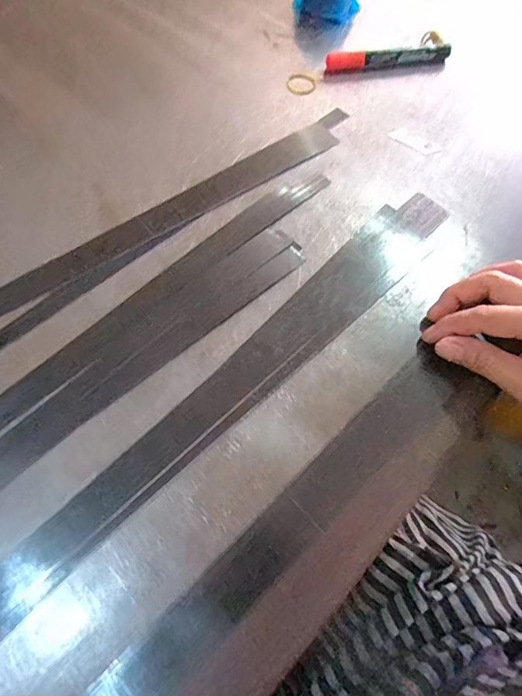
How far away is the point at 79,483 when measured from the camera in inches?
10.33

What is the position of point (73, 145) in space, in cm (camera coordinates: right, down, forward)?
(-16.7, -18.0, 40.2)

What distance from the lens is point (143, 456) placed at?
273mm

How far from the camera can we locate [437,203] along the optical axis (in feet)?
1.281

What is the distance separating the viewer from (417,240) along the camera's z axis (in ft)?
1.209

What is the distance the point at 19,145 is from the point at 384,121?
34.0 cm

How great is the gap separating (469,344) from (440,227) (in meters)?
0.127

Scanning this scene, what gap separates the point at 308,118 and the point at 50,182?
0.243 metres

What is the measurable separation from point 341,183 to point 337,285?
0.108 metres

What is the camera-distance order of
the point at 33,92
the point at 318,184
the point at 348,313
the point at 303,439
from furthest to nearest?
the point at 33,92
the point at 318,184
the point at 348,313
the point at 303,439

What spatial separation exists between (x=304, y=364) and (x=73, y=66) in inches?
15.90

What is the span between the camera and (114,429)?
0.284m

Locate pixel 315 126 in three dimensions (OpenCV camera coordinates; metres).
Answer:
(0.052, -0.209, 0.424)

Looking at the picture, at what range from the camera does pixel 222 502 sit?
26.4 cm

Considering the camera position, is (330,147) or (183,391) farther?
(330,147)

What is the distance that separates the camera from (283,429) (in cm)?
28.6

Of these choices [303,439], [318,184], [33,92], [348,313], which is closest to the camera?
[303,439]

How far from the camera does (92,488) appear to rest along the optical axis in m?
0.259

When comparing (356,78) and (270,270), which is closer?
(270,270)

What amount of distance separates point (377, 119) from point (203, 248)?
0.230 m

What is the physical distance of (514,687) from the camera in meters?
0.244

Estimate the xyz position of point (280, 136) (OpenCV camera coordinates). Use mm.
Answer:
(18, -196, 418)

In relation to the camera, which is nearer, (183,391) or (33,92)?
(183,391)
